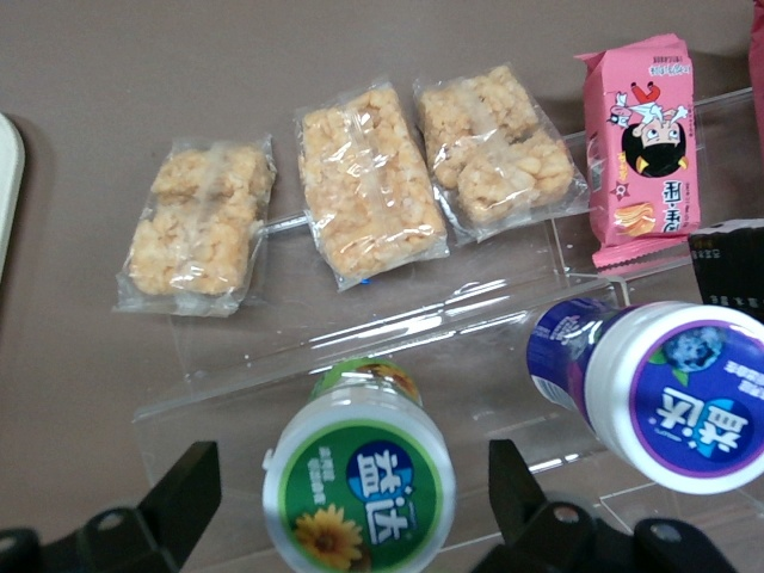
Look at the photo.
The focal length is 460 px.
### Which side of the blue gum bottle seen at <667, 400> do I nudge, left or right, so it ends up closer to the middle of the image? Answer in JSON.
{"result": "right"}

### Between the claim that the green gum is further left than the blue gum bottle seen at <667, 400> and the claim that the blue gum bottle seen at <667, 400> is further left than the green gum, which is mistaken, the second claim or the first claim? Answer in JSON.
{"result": "the second claim"}

